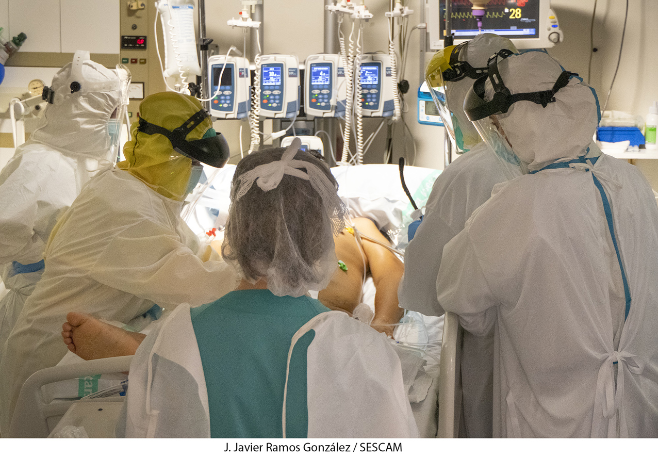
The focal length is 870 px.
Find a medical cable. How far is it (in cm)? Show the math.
Position in the image: (347, 90)
Edge pixels: (347, 160), (352, 19)
Size in the image = √((352 − 347)² + (160 − 19)²) = 141 px
Real size ≈ 50.5 cm
Distance from the camera = focal length × real size ÷ size in the image = 870 × 50.5 ÷ 141 = 311.6 cm
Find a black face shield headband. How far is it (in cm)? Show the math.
Position in the image: (505, 94)
Edge pixels: (464, 110), (577, 76)
Size in the image = √((577 − 464)² + (110 − 76)²) = 118 px
Real size ≈ 22.1 cm
Distance from the camera = focal length × real size ÷ size in the image = 870 × 22.1 ÷ 118 = 162.9 cm
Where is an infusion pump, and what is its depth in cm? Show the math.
Position in the image: (325, 86)
Edge pixels: (324, 54), (326, 117)
Size in the image = √((326 − 324)² + (117 − 54)²) = 63 px
Real size ≈ 22.7 cm
Distance from the camera = focal length × real size ÷ size in the image = 870 × 22.7 ÷ 63 = 313.5 cm
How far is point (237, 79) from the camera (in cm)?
311.4
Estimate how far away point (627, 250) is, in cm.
158.1
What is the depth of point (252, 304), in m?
1.393
